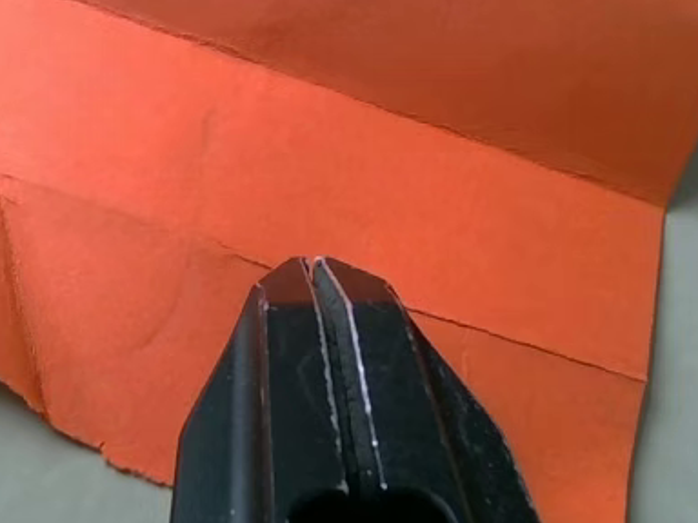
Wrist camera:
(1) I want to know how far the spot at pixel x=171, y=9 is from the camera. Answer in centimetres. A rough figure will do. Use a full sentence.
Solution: The spot at pixel x=171, y=9 is at a depth of 12 centimetres.
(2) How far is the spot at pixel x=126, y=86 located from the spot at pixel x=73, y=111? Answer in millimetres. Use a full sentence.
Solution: A straight line from the spot at pixel x=126, y=86 to the spot at pixel x=73, y=111 would be 10 millimetres long.
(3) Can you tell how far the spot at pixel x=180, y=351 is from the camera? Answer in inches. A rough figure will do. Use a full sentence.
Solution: The spot at pixel x=180, y=351 lies at roughly 4 inches from the camera.
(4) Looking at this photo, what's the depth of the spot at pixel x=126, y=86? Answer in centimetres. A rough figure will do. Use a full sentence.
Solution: The distance between the lens and the spot at pixel x=126, y=86 is 12 centimetres.
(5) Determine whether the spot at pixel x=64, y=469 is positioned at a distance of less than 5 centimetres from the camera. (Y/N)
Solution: N
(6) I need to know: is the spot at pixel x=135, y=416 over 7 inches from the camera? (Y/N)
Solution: N
